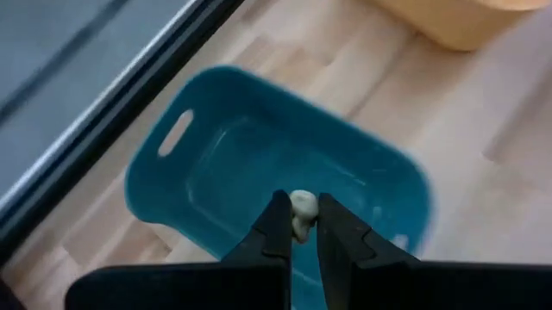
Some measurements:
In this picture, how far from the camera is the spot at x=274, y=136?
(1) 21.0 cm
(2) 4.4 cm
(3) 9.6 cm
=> 1
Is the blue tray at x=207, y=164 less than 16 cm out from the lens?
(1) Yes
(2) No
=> 2
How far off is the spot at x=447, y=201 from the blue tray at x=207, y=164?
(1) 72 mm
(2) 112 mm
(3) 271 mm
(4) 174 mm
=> 4
